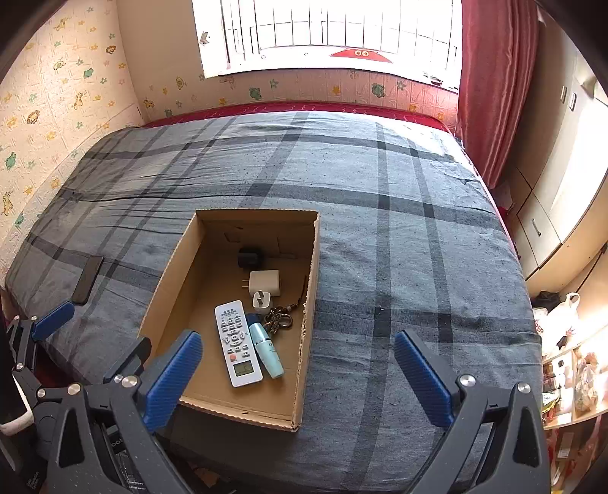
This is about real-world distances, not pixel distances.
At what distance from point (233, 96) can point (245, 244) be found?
1.229 meters

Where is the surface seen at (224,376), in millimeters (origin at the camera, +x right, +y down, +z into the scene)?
(-114, 170, 311)

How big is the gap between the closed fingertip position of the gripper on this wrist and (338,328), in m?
0.234

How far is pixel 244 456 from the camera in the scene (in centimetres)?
23.7

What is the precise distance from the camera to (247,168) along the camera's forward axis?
62.6 cm

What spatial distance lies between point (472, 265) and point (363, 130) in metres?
0.592

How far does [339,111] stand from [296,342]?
1.078 m

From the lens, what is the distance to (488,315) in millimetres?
318

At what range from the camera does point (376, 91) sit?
3.111 feet

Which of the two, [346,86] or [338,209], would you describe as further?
[346,86]

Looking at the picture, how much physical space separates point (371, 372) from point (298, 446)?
0.490ft

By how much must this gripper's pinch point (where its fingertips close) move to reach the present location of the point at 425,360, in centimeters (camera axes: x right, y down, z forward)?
(5.0, 0.3, -4.9)

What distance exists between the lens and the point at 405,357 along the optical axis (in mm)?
95

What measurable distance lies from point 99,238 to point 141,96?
1393 millimetres

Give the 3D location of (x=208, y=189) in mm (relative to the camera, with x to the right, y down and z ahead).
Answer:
(-252, -204, 588)

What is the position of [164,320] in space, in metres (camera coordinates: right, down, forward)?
(-0.193, 0.080, 0.287)

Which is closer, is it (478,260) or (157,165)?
(478,260)

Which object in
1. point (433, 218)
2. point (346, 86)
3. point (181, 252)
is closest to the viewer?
point (181, 252)

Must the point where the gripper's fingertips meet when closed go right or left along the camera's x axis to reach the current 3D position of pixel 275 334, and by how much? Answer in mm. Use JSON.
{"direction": "left", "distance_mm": 38}

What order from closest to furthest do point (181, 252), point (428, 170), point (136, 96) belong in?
point (181, 252) < point (428, 170) < point (136, 96)

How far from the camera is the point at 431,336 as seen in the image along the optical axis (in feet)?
1.056

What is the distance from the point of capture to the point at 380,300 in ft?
1.211

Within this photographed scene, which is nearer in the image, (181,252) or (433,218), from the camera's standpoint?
(181,252)

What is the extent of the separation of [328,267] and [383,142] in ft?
1.776

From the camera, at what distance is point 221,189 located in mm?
582

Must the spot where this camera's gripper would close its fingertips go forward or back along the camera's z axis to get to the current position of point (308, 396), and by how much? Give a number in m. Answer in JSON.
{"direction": "forward", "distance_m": 0.160}

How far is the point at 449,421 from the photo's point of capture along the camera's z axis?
53 mm
